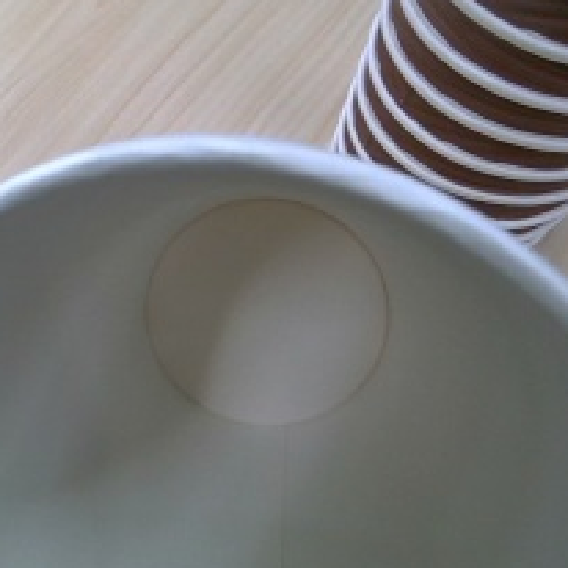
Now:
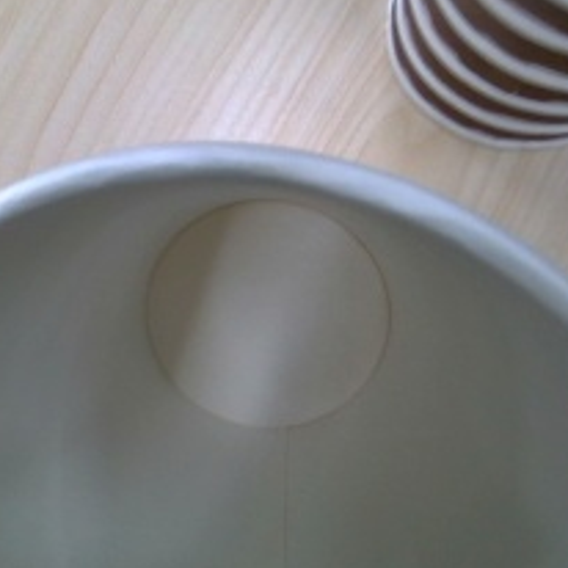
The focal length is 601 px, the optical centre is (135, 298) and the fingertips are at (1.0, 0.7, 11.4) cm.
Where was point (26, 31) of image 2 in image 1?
[32, 147]
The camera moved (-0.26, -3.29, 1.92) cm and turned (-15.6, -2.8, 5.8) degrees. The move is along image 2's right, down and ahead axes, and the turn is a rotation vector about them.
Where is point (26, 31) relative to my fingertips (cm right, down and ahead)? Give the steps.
In image 1: (32, 147)
Lens distortion: small
Without the rotation = (32, 147) rotated by (15.6, 2.8, -5.8) degrees = (27, -31)
Shift in y = -31 - 31 = -62 px
Pixels from centre = -31 - 298 = -329 px
Depth = (focal length × move down - pixels from centre × move ahead) / shift = (601 × (-3.29) - (-329) × 1.92) / (-62) = (-1977.29 - (-631.68)) / (-62) = -1345.61 / (-62) = 21.7 cm
Right of the camera = (x - centre x) × depth / focal length = (26 - 135) × 21.7 / 601 = -3.9 cm
Down from the camera = (y - centre y) × depth / focal length = (31 - 298) × 21.7 / 601 = -9.6 cm
From the fingertips = (right, down, depth) - fingertips = (-3.9, -9.6, 21.7) - (1.0, 0.7, 11.4) = (-4.9, -10.3, 10.3) cm
Between the fingers? no
